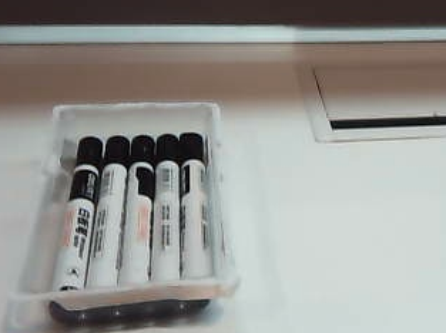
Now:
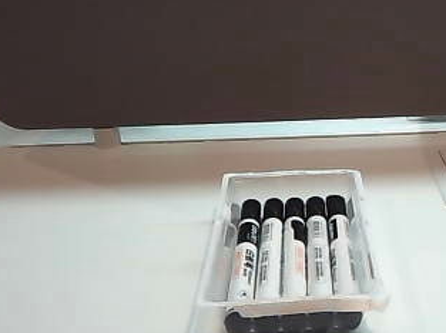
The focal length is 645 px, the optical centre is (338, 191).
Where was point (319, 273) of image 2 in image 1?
[165, 241]
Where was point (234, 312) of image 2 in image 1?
[57, 304]
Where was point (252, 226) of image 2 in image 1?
[90, 176]
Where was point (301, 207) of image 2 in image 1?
[150, 147]
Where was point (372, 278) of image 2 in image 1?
[223, 254]
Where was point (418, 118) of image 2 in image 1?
[288, 27]
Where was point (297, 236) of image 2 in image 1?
[142, 190]
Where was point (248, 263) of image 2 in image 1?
[81, 228]
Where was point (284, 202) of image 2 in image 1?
[130, 141]
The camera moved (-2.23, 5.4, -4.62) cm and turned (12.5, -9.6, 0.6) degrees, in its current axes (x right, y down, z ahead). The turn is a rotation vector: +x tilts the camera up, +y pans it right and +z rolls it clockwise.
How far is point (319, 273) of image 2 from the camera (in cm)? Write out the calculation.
Match in image 1: (165, 241)
Lens distortion: small
Corrected for the turn = (165, 241) rotated by (-12.5, 9.6, -0.6) degrees = (274, 385)
Parallax in y = 385 - 273 = 112 px
Pixels from centre = 385 - 191 = 194 px
Depth = (focal length * move down - pixels from centre * move ahead) / parallax = (645 * 5.4 - 194 * (-4.62)) / 112 = (3483 - (-896.28)) / 112 = 4379.28 / 112 = 39.1 cm
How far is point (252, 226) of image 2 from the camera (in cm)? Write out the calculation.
Match in image 1: (90, 176)
Lens distortion: small
Corrected for the turn = (90, 176) rotated by (-12.5, 9.6, -0.6) degrees = (205, 318)
Parallax in y = 318 - 226 = 92 px
Pixels from centre = 318 - 191 = 127 px
Depth = (focal length * move down - pixels from centre * move ahead) / parallax = (645 * 5.4 - 127 * (-4.62)) / 92 = (3483 - (-586.74)) / 92 = 4069.74 / 92 = 44.2 cm
